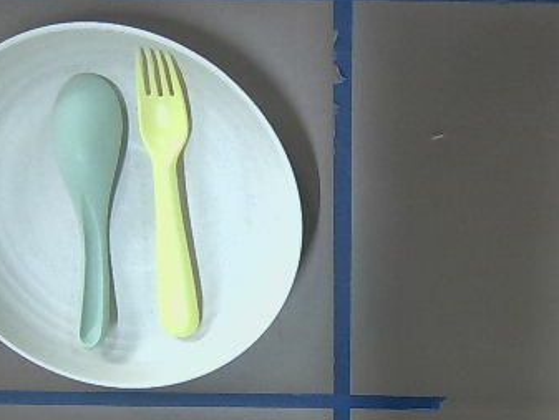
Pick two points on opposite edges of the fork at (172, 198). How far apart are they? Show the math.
Real size ≈ 15.7 cm
Edge pixels: (157, 51), (186, 336)
Size in pixels = √((186 - 157)² + (336 - 51)²) = 286 px
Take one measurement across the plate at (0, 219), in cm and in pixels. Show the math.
Real size ≈ 20.0 cm
Edge pixels: (111, 25), (111, 385)
Size in pixels = 385 - 25 = 360 px
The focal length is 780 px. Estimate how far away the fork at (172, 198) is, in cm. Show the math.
Depth = focal length × real size / size in pixels = 780 × 15.7 / 286 = 42.8 cm
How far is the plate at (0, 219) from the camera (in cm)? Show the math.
Depth = focal length × real size / size in pixels = 780 × 20.0 / 360 = 43.3 cm
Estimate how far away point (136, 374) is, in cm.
45.0
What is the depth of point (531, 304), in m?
0.448
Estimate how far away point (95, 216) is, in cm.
42.1
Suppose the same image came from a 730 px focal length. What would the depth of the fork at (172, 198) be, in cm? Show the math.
Depth = focal length × real size / size in pixels = 730 × 15.7 / 286 = 40.1 cm
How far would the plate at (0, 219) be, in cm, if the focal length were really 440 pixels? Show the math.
Depth = focal length × real size / size in pixels = 440 × 20.0 / 360 = 24.4 cm
